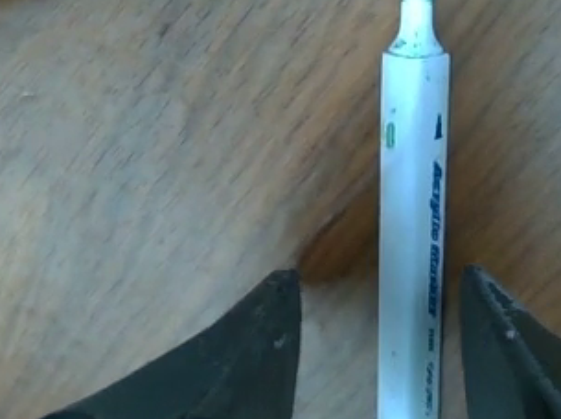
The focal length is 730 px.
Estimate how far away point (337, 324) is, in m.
0.159
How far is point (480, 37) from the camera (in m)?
0.138
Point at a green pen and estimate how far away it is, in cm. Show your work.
Position in the image: (412, 208)
Opposite edges: (380, 209), (446, 209)
Size in the image = 446 − 380 = 66 px
Actual size ≈ 1.3 cm
Distance = focal length × actual size / size in the image = 730 × 1.3 / 66 = 14.4 cm
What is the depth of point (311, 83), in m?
0.143
